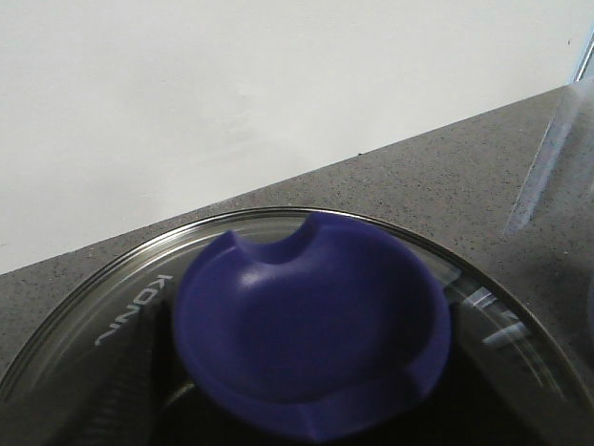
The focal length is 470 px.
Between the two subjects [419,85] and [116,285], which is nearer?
[116,285]

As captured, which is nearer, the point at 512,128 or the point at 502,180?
the point at 502,180

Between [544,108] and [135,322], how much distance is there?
641 mm

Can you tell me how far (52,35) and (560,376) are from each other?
1.023 feet

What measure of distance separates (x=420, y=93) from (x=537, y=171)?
0.493ft

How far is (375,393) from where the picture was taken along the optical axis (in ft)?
0.318

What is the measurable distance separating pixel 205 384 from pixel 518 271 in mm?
364

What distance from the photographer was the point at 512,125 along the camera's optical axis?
576 millimetres

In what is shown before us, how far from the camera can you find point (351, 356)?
10.8 centimetres

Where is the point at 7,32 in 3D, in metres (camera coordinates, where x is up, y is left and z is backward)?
(0.110, 0.167, -0.270)

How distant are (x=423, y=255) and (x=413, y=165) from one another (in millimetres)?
328

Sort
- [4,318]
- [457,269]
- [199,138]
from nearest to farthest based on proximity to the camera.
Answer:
1. [457,269]
2. [4,318]
3. [199,138]

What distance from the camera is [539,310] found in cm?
36.5

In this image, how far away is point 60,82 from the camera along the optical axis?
301 mm

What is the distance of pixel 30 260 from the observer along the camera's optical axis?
36.5 centimetres

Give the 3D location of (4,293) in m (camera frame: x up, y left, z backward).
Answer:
(-0.051, 0.211, -0.346)

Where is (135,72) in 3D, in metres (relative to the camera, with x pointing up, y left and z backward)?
(0.104, 0.112, -0.323)

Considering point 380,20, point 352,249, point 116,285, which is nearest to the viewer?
point 352,249

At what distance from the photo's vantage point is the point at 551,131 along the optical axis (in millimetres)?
571

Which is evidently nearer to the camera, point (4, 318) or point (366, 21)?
point (4, 318)

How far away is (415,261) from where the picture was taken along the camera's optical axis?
12.0cm

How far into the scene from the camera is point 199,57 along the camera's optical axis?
0.343 metres

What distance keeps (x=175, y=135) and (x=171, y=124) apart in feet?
0.033
